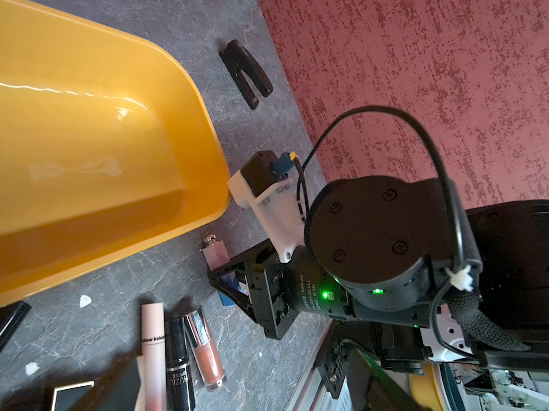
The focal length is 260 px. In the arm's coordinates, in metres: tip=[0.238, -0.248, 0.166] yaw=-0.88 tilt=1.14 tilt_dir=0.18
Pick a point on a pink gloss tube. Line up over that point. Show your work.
Pink gloss tube: pixel (154, 332)
Going straight down, the gripper lands at: (90, 363)
Offset right in the image ≈ 0.039 m
Offset up in the image ≈ 0.022 m
Image right, in the arm's axes = (cos(yaw), sin(yaw)) = (cos(-0.88), sin(-0.88)) = (0.637, -0.771)
Image up, in the arm's axes = (-sin(yaw), cos(yaw)) = (0.771, 0.637)
Move = offset right · image right + offset up · image up = 0.039 · (0.637, -0.771) + 0.022 · (0.771, 0.637) = (0.042, -0.016) m
New position = tip + move = (0.238, -0.248) + (0.042, -0.016) = (0.280, -0.264) m
Distance to move = √(0.042² + (-0.016)²) = 0.045 m
Lined up before the move (within 0.02 m)? 0.045 ≥ 0.02, so no
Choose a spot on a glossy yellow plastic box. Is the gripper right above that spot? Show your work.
Glossy yellow plastic box: pixel (60, 163)
Going straight down, the gripper lands at: (90, 363)
Offset right in the image ≈ -0.058 m
Offset up in the image ≈ 0.139 m
Image right, in the arm's axes = (cos(yaw), sin(yaw)) = (cos(-0.88), sin(-0.88)) = (0.637, -0.771)
Image up, in the arm's axes = (-sin(yaw), cos(yaw)) = (0.771, 0.637)
Move = offset right · image right + offset up · image up = -0.058 · (0.637, -0.771) + 0.139 · (0.771, 0.637) = (0.070, 0.133) m
New position = tip + move = (0.238, -0.248) + (0.070, 0.133) = (0.308, -0.115) m
Distance to move = √(0.070² + 0.133²) = 0.150 m
Lined up (within 0.02 m)? 0.150 ≥ 0.02, so no
